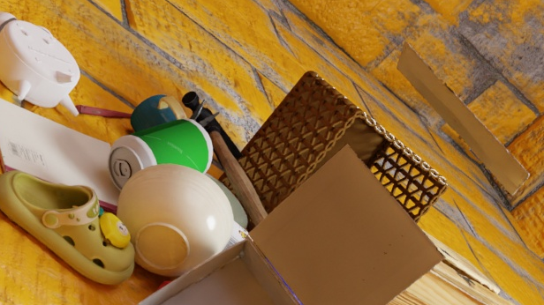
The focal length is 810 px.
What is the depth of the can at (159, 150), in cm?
112.4
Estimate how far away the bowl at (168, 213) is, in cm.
99.9
